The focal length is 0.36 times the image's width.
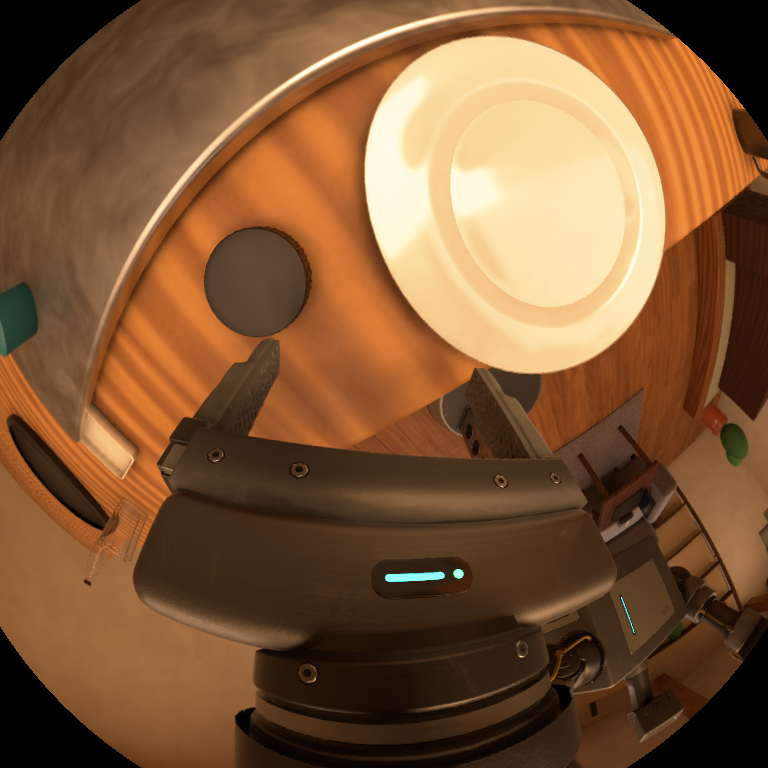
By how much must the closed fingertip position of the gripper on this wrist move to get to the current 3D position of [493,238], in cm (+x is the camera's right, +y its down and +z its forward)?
(7.4, -8.5, -0.3)

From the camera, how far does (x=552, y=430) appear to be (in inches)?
62.94

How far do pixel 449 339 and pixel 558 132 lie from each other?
178 millimetres

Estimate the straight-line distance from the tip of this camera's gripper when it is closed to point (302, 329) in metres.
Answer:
0.068

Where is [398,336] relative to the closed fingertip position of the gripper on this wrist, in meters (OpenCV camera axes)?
(0.013, -0.025, 0.038)

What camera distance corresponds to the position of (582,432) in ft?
5.418

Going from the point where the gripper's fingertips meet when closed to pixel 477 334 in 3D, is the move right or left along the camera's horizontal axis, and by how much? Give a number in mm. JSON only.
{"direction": "right", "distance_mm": 66}

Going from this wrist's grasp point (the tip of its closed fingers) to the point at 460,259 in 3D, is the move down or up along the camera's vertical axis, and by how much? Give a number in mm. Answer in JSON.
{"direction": "up", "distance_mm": 68}

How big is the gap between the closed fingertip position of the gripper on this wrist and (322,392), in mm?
76

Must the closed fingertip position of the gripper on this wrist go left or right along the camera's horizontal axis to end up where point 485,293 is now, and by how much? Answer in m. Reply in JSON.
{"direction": "right", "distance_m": 0.069}

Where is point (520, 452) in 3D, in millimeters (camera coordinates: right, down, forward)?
(56, 28, 100)

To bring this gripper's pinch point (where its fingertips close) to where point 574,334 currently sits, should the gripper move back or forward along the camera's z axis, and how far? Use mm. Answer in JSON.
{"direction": "forward", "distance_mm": 25}

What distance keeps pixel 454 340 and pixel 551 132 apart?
17.2 cm

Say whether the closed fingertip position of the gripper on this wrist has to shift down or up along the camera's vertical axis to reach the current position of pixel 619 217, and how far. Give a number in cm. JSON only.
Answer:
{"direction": "up", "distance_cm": 12.5}

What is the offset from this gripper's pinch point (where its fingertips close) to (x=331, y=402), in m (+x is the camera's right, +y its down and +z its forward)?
(-0.039, 0.024, 0.065)

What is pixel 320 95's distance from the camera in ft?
0.314

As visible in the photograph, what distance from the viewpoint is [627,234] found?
0.448 feet

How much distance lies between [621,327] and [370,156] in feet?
0.772

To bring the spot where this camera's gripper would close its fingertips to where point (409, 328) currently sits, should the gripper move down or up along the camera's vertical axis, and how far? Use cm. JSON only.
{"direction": "up", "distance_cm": 3.0}

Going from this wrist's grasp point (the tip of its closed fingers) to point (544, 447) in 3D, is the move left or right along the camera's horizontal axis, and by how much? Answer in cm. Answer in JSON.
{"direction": "right", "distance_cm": 7.1}
